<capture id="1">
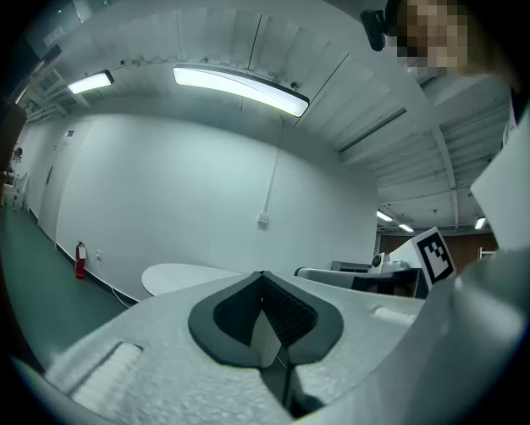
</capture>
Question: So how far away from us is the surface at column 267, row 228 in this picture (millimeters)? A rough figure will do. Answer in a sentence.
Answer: I'd say 1251 millimetres.

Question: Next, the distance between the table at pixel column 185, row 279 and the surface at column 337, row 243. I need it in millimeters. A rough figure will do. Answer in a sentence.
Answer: The distance is about 1625 millimetres.

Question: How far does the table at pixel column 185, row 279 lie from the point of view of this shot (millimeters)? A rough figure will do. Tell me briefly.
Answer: Roughly 742 millimetres from the viewpoint.

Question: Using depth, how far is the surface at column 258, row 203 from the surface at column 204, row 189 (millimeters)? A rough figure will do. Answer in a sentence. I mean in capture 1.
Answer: It's about 539 millimetres.

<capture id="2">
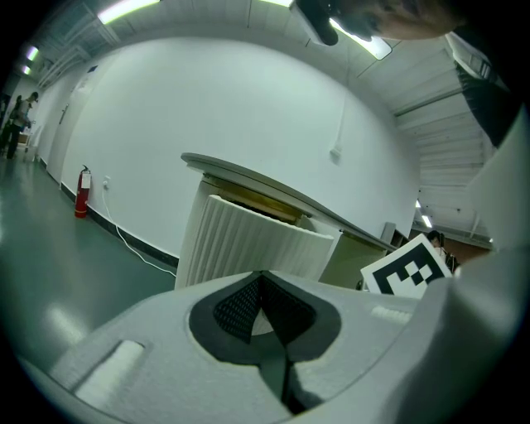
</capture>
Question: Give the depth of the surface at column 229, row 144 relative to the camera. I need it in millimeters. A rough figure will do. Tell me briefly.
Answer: Depth: 758 millimetres.

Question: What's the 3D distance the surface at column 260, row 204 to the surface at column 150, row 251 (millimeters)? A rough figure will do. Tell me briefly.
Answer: 1026 millimetres

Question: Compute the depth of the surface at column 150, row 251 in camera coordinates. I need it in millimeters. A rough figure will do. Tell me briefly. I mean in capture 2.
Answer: Close to 742 millimetres.

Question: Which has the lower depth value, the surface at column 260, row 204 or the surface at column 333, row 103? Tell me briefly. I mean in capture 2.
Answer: Going with the surface at column 260, row 204.

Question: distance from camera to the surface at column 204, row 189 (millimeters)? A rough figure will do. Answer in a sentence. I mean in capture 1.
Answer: The camera is 1133 millimetres from the surface at column 204, row 189.

